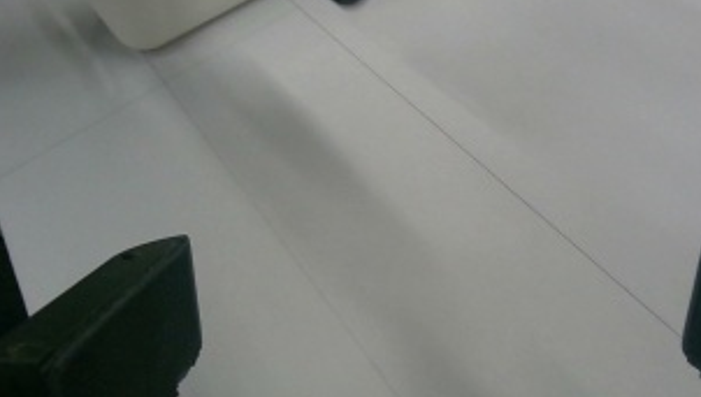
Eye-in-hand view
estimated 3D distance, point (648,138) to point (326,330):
0.166 metres.
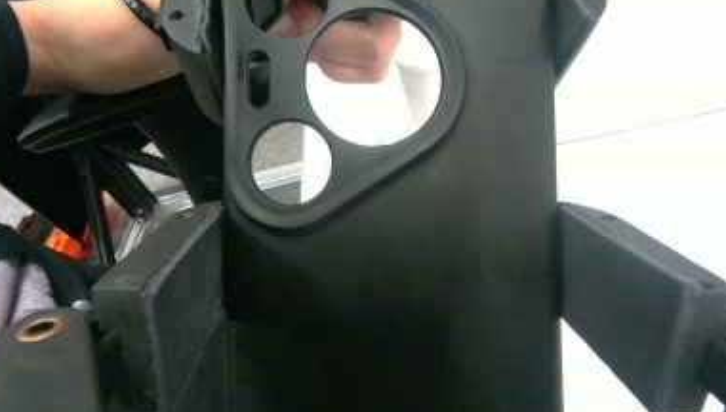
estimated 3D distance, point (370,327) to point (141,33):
0.338 metres.
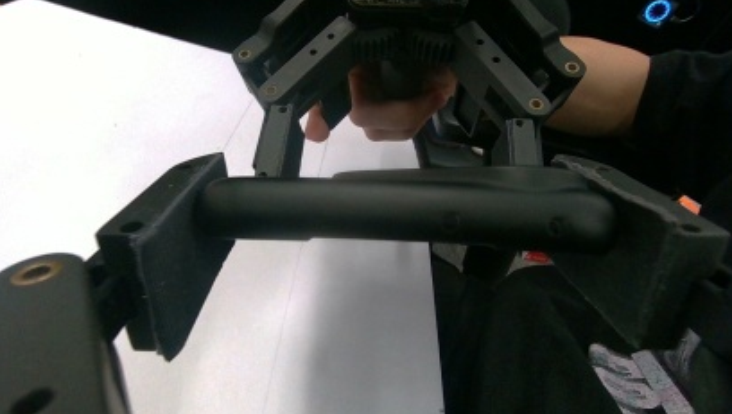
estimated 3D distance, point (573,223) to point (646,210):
0.013 metres.
